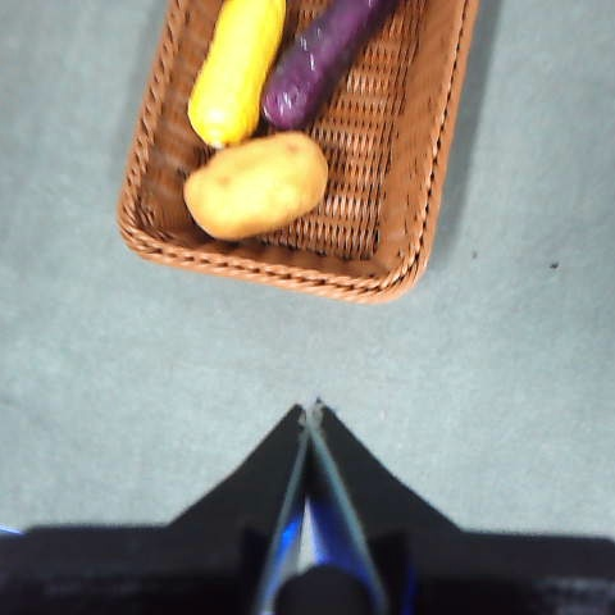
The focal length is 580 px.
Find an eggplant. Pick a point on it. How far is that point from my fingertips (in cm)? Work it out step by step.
Where the fingertips would meet: at (315, 417), depth ≈ 13.4 cm
Eggplant: at (318, 58), depth ≈ 37.3 cm
Forward = object depth - fingertip depth = 37.3 - 13.4 = 23.9 cm
Right of the fingertips ≈ 0.1 cm
Down from the fingertips ≈ -18.5 cm
Total distance = √(forward² + right² + down²) = √(23.9² + 0.1² + (-18.5)²) = 30.2 cm
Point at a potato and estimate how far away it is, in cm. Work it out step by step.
Location: (255, 187)
Opposite edges: (189, 210), (327, 164)
Span in the image = √((327 - 189)² + (210 - 164)²) = 145 px
Real span ≈ 9.2 cm
Depth = focal length · real span / span in the image = 580 · 9.2 / 145 = 36.8 cm
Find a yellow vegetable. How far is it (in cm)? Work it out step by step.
Location: (236, 67)
Opposite edges: (203, 61), (265, 78)
Span in the image = √((265 - 203)² + (78 - 61)²) = 64 px
Real span ≈ 4.3 cm
Depth = focal length · real span / span in the image = 580 · 4.3 / 64 = 39.0 cm
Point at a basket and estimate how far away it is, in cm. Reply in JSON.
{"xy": [364, 173], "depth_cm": 40.6}
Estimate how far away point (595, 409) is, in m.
0.384
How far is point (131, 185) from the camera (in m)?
0.355
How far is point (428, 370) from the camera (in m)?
0.395
